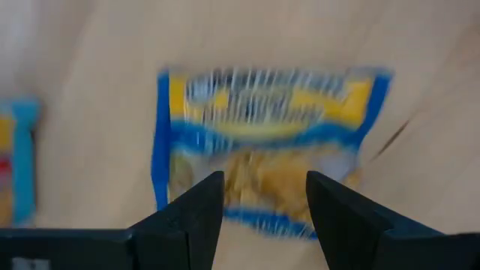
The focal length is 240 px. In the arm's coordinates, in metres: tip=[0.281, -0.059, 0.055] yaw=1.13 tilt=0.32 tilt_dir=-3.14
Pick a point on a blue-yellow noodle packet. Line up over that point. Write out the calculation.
Blue-yellow noodle packet: pixel (264, 124)
Where the gripper would land: (269, 159)
Error right in the picture ≈ -0.003 m
Error up in the picture ≈ 0.024 m
Picture right, in the arm's axes = (cos(yaw), sin(yaw)) = (cos(1.13), sin(1.13)) = (0.427, 0.904)
Picture up, in the arm's axes = (-sin(yaw), cos(yaw)) = (-0.904, 0.427)
Move = error right × picture right + error up × picture up = -0.003 × (0.427, 0.904) + 0.024 × (-0.904, 0.427) = (-0.023, 0.008) m
Target = tip + move = (0.281, -0.059) + (-0.023, 0.008) = (0.258, -0.051) m
Length of the move = √((-0.023)² + 0.008²) = 0.024 m
Lined up to begin with (within 0.02 m)? 0.024 ≥ 0.02, so no
